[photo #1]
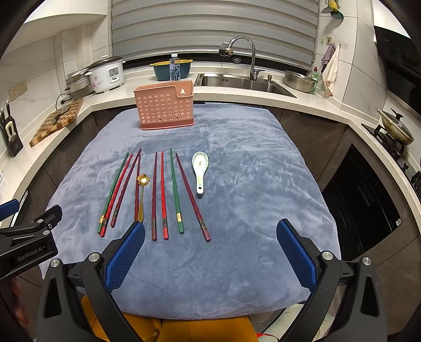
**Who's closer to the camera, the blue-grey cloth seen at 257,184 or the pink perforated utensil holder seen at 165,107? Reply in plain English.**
I'd say the blue-grey cloth.

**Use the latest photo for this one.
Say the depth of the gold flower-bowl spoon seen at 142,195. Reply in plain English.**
31.5 centimeters or so.

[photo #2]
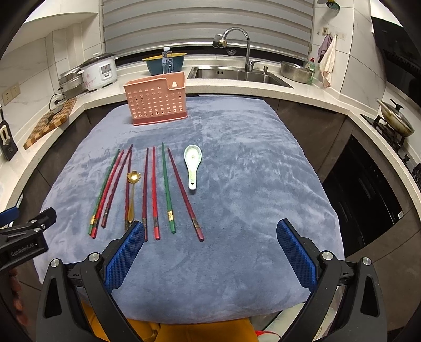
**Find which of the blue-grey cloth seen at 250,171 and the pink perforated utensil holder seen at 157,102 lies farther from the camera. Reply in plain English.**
Probably the pink perforated utensil holder.

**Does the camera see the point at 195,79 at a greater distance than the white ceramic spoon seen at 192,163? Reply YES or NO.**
YES.

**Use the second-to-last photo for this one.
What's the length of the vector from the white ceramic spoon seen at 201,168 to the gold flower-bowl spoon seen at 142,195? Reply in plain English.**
Around 14.1 centimeters.

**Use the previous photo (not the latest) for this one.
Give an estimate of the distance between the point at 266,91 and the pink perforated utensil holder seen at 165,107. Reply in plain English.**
Best guess: 90.5 centimeters.

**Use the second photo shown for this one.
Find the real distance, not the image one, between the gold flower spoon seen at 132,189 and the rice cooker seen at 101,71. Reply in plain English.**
My estimate is 92.6 centimeters.

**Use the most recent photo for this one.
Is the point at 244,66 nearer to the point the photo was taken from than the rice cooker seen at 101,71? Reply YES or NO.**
NO.

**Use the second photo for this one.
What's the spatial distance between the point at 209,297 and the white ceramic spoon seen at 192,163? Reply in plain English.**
I get 25.8 centimeters.

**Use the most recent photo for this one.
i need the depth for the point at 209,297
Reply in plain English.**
The point at 209,297 sits about 17.5 centimeters away.

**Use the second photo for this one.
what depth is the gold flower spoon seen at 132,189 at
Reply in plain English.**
30.1 centimeters or so.

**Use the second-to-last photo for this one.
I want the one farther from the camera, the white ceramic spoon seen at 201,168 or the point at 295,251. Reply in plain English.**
The white ceramic spoon seen at 201,168 is the farther one.

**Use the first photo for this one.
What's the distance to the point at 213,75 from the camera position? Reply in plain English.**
That's 103.2 centimeters.

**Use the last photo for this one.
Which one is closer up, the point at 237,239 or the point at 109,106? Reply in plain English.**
The point at 237,239 is the nearer one.

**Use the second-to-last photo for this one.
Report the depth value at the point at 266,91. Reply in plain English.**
The depth is 104.3 centimeters.

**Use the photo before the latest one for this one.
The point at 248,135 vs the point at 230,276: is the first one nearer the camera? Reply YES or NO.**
NO.

